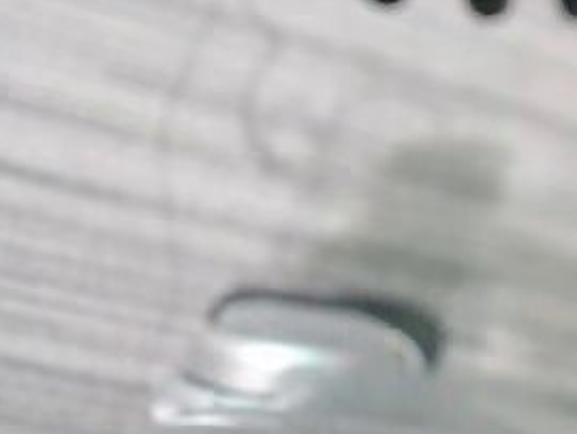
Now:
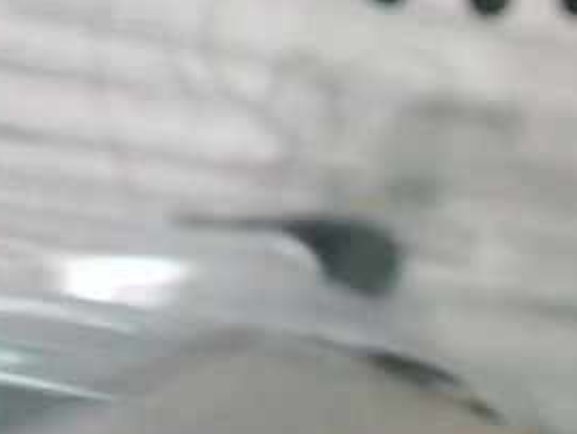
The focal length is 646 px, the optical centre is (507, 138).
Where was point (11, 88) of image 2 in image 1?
[96, 148]
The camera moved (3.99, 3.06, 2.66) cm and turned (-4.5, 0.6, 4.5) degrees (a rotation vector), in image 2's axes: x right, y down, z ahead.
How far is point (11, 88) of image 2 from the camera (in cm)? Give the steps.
Match in image 1: (96, 148)
Lens distortion: small
Without the rotation = (96, 148) rotated by (4.5, -0.6, -4.5) degrees = (87, 130)
Parallax in x = 87 - 11 = 76 px
Pixels from centre = 87 - 507 = -420 px
Depth = (focal length * move right - pixels from centre * move ahead) / parallax = (646 * 3.99 - (-420) * 2.66) / 76 = (2577.54 - (-1117.2)) / 76 = 3694.74 / 76 = 48.6 cm
